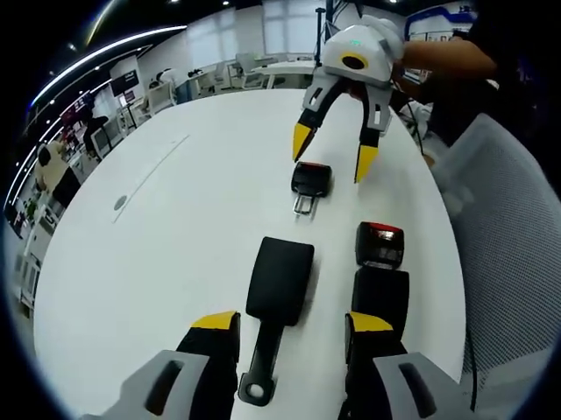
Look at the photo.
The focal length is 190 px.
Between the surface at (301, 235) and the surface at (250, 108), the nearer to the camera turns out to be the surface at (301, 235).
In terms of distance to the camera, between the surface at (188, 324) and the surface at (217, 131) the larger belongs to the surface at (217, 131).
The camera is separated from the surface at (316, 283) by 0.177 meters.
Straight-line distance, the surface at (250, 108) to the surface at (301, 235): 0.461 meters.
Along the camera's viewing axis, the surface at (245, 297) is 0.171 meters out.
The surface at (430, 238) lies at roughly 0.196 meters from the camera.
